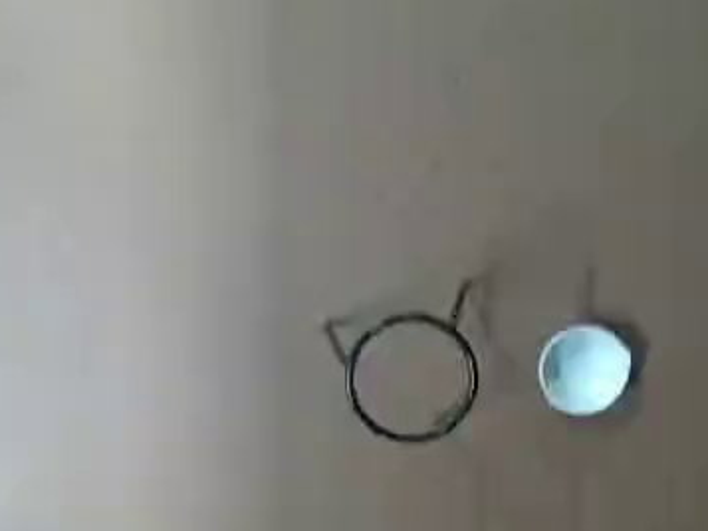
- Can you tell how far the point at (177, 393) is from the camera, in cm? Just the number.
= 59.8
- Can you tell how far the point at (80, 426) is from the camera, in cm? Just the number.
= 60.4
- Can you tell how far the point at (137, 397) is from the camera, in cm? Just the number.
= 60.0
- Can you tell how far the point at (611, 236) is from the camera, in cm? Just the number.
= 57.6
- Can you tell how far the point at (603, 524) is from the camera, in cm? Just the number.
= 59.1
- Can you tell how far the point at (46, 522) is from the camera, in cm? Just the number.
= 61.1
